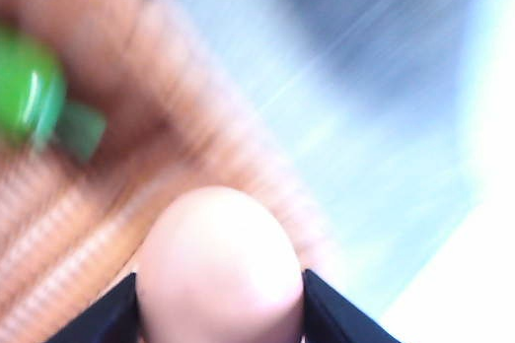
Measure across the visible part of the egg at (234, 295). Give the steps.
Actual size ≈ 3.7 cm
Opposite edges: (140, 309), (302, 286)
Apparent size = √((302 - 140)² + (309 - 286)²) = 164 px
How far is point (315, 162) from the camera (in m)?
0.244
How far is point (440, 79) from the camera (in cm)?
27.0
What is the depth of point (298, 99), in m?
0.238
